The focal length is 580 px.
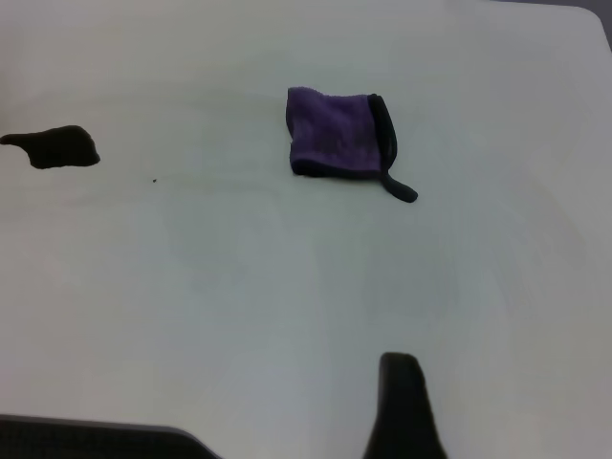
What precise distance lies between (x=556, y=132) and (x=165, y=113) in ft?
1.390

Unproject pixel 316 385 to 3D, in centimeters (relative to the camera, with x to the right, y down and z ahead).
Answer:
(1.3, 12.5, 47.9)

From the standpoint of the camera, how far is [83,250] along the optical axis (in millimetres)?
543

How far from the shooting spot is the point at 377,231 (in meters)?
0.561

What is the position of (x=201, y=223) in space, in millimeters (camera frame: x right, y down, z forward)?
(-96, -11, 563)

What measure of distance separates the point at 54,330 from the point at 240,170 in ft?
0.758

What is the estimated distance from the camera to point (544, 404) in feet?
1.560

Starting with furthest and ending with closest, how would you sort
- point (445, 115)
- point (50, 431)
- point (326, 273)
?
point (445, 115), point (326, 273), point (50, 431)

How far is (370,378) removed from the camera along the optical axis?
1.587ft

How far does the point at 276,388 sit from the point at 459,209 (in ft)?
0.829

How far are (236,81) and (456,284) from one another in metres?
0.336

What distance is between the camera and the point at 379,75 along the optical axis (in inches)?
26.64

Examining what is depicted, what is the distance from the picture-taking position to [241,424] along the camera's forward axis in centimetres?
46.2

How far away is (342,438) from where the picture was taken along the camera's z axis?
1.501 ft

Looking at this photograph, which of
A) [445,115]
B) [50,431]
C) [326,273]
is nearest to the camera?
[50,431]

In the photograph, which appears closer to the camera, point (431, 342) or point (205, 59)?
point (431, 342)

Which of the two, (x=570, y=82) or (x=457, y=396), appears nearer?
(x=457, y=396)

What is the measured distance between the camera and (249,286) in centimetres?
52.7

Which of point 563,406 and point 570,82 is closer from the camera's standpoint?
point 563,406

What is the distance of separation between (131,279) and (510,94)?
0.458 metres

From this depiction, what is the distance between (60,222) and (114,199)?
53 millimetres

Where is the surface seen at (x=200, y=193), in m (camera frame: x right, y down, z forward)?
(-0.100, -0.041, 0.581)

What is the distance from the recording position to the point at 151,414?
46.4 centimetres
